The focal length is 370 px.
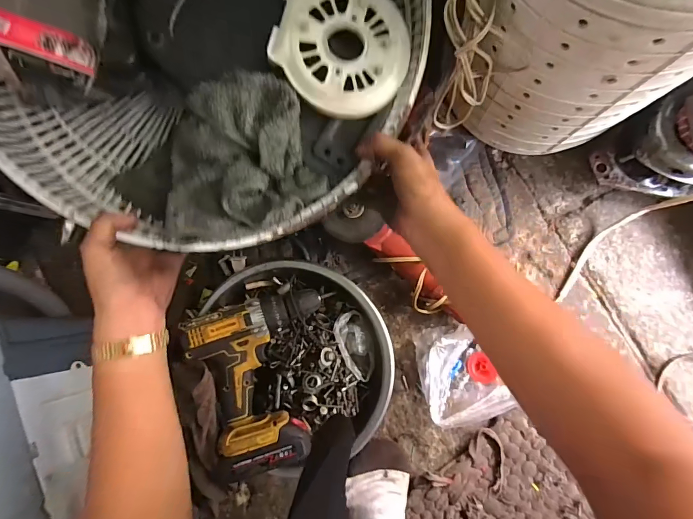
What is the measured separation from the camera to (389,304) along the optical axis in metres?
0.616

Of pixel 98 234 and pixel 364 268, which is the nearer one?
pixel 98 234

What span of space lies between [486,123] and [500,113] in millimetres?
36

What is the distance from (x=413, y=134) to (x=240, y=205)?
18.6 centimetres

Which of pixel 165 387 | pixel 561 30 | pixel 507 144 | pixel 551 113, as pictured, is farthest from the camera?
pixel 507 144

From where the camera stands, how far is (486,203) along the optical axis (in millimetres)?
583

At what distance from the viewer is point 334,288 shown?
57.0cm

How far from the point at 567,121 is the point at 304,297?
0.392 m

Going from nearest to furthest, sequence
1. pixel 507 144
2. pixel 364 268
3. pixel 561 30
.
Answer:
1. pixel 561 30
2. pixel 507 144
3. pixel 364 268

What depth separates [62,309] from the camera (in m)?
0.598

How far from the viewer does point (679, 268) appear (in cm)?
54.8

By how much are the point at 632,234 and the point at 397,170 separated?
45.7 cm

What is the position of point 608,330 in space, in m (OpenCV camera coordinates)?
(0.396, 0.107, 0.558)

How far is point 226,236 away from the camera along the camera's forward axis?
1.101ft

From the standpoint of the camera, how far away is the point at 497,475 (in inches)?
21.62

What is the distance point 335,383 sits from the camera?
523mm

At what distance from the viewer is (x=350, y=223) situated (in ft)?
1.760

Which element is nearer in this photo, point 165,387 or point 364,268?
point 165,387

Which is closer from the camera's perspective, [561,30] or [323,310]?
[561,30]

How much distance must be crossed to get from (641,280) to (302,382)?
0.526 m

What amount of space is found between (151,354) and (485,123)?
48.3cm

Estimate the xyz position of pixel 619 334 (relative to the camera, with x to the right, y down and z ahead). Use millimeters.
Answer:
(408, 112, 552)

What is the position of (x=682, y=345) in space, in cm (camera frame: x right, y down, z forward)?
(49.2, 12.7, 54.2)
